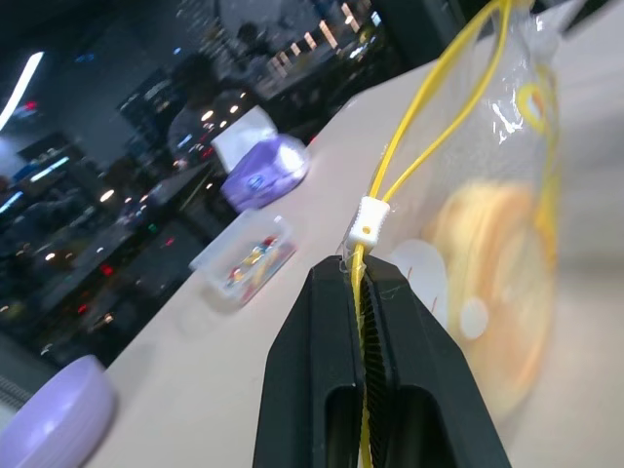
[INFO] the spot at pixel (264,235) compared to the spot at pixel (347,110), nearer: The spot at pixel (264,235)
[INFO] can see the white slider: Yes
[INFO] the spot at pixel (545,325) z-depth: 0.188 m
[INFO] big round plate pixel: No big round plate visible
